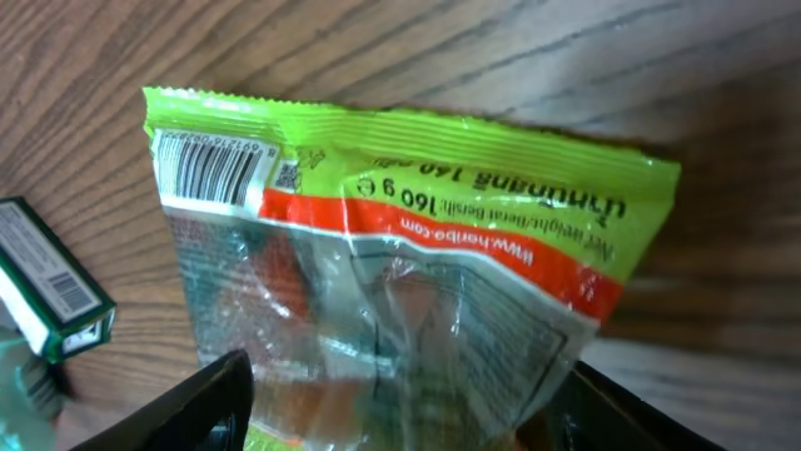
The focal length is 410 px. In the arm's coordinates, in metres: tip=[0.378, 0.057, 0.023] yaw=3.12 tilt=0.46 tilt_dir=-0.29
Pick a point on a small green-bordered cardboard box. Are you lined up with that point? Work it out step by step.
Small green-bordered cardboard box: at (59, 306)
Where the gripper would land: (442, 311)
Error right in the image ≈ -0.199 m
Error up in the image ≈ -0.040 m
Image right, in the arm's axes = (cos(yaw), sin(yaw)) = (cos(3.12), sin(3.12)) = (-1.000, 0.022)
Image up, in the arm's axes = (-sin(yaw), cos(yaw)) = (-0.022, -1.000)
Move = error right × image right + error up × image up = -0.199 × (-1.000, 0.022) + (-0.040) × (-0.022, -1.000) = (0.200, 0.036) m
New position = tip + move = (0.378, 0.057) + (0.200, 0.036) = (0.578, 0.093) m
Length of the move = √(0.200² + 0.036²) = 0.203 m
Lined up (within 0.02 m)? 0.203 ≥ 0.02, so no
